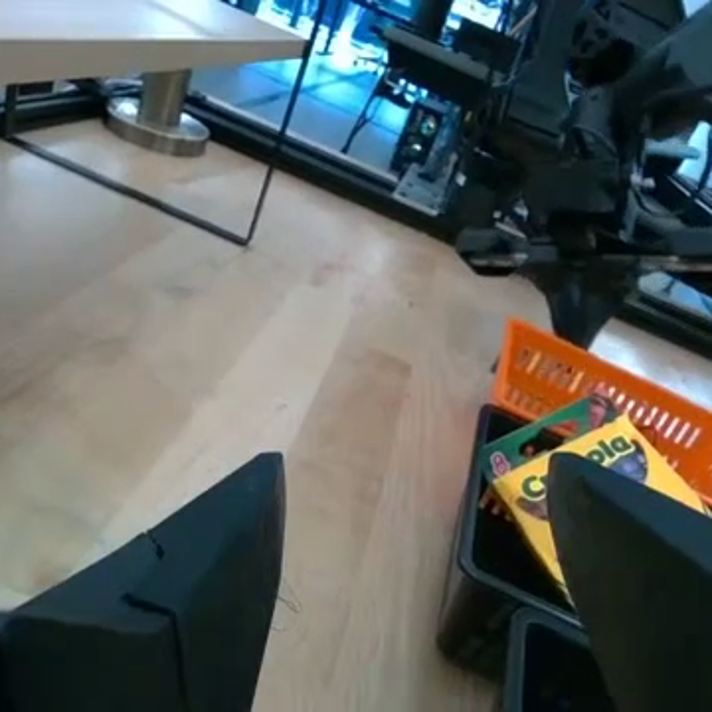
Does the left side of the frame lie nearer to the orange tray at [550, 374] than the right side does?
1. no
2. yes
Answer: 1
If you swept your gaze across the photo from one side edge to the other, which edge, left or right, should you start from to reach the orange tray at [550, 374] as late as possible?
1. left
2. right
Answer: 1
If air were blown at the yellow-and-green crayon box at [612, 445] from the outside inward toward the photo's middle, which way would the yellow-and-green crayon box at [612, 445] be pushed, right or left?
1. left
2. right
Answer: 1
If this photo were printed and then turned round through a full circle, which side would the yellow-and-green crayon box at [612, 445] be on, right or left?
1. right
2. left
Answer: 1
